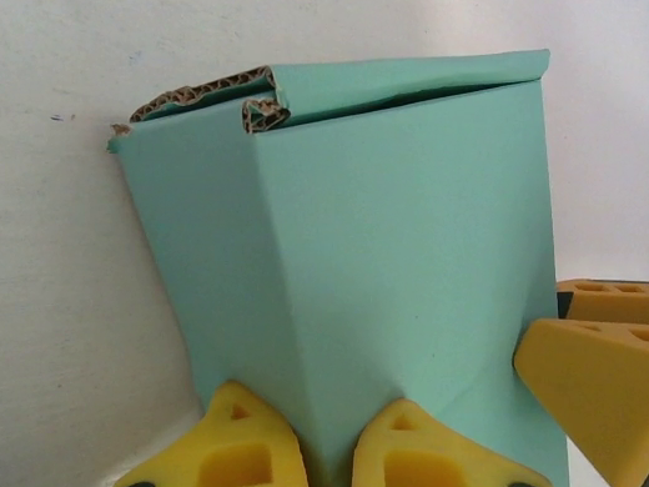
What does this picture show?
A green cardboard box or folded piece of cardboard lies on a whitish surface, with yellow gripper fingers at the bottom and orange ones at the right.
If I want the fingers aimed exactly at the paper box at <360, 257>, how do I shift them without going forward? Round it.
It needs 0 centimetres to the right and 4 centimetres up.
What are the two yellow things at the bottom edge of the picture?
Gripper fingers
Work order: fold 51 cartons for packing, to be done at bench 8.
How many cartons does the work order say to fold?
The work order says to fold 51 cartons.
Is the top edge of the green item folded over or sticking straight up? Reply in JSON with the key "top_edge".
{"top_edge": "folded over"}
